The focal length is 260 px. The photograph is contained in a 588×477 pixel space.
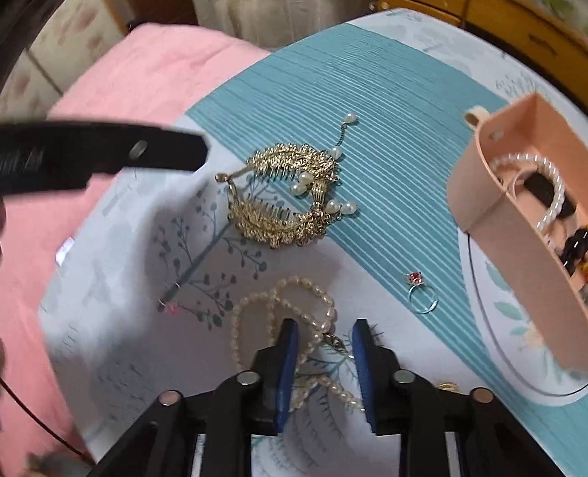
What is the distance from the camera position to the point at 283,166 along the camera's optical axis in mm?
166

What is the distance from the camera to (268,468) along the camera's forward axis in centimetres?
10.2

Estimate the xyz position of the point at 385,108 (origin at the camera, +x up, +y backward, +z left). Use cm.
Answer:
(10.3, -17.7, -6.7)

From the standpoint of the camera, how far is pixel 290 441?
0.11 m

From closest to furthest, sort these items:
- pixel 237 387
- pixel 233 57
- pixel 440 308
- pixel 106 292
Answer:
pixel 237 387 → pixel 440 308 → pixel 106 292 → pixel 233 57

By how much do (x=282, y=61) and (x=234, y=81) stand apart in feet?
0.17

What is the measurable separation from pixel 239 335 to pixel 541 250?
0.525 feet

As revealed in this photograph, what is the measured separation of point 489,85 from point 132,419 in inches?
16.85

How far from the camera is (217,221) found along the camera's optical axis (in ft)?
0.53

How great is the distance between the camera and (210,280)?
0.15 metres

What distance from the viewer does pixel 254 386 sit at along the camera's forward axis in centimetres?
7.1

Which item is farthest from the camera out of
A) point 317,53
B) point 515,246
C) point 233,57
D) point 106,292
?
point 233,57

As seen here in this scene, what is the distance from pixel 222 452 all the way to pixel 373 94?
0.770 ft

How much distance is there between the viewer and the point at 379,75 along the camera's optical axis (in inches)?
7.63

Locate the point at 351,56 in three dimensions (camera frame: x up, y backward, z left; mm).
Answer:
(186, -212, -51)

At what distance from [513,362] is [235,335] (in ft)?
0.53

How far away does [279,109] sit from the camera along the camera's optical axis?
0.633ft

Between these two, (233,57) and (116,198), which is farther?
(233,57)

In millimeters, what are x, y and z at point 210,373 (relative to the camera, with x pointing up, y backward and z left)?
(-75, -128, 50)

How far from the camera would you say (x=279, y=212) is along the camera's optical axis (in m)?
0.15

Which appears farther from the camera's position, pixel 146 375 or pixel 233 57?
pixel 233 57

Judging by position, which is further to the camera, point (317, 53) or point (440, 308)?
point (317, 53)
